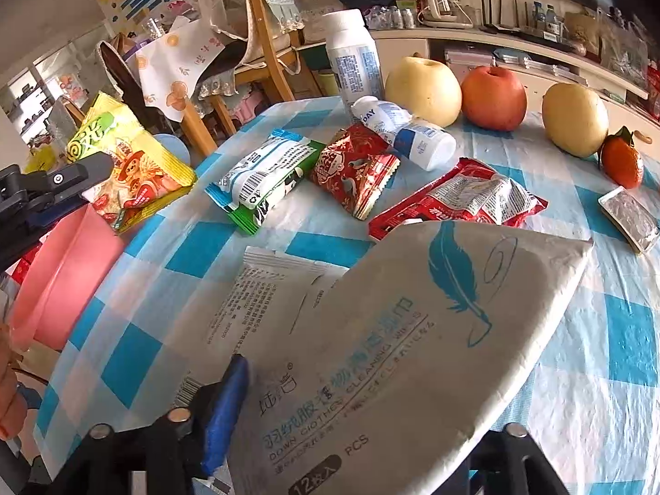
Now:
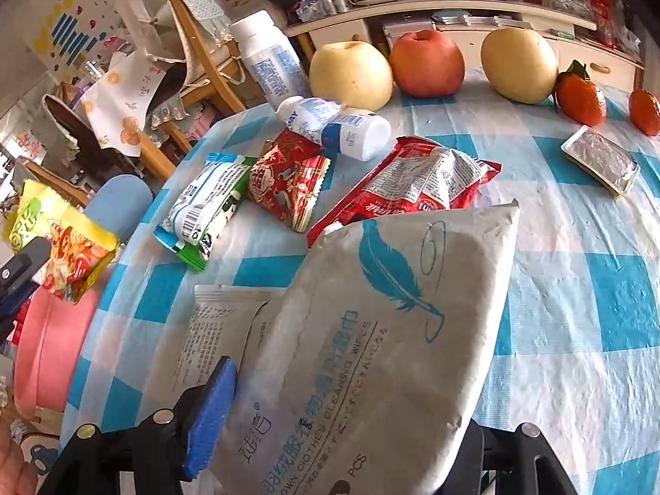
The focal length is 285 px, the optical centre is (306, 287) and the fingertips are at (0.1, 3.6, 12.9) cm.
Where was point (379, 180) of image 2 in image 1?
[443, 189]
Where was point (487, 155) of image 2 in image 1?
[535, 192]
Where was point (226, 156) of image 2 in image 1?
[291, 135]
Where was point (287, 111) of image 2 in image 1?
[363, 107]
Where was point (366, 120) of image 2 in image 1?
[438, 134]
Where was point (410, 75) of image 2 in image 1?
[479, 105]
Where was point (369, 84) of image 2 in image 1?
[441, 103]
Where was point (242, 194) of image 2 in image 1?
[305, 173]
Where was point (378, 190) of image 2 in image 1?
[441, 198]
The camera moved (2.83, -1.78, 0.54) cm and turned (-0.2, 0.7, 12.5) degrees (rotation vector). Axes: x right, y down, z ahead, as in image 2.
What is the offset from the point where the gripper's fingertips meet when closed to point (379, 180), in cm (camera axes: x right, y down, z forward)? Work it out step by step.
In image 1: (443, 189)
Lens distortion: too large to triangulate
Depth ≈ 16.1 cm
Right of the camera ≈ 4.4 cm
Down from the camera ≈ -6.6 cm
Offset = (right, down, depth) − fingertips = (4.4, -6.6, 16.1) − (0.1, 3.6, 12.9) = (4.3, -10.2, 3.2) cm
Between the fingers? no
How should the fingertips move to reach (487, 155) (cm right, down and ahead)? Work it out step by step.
In image 1: (535, 192)
Lens distortion: too large to triangulate
Depth ≈ 15.7 cm
Right of the camera ≈ 12.9 cm
Down from the camera ≈ -9.5 cm
Offset = (right, down, depth) − fingertips = (12.9, -9.5, 15.7) − (0.1, 3.6, 12.9) = (12.8, -13.1, 2.8) cm
Between the fingers? no
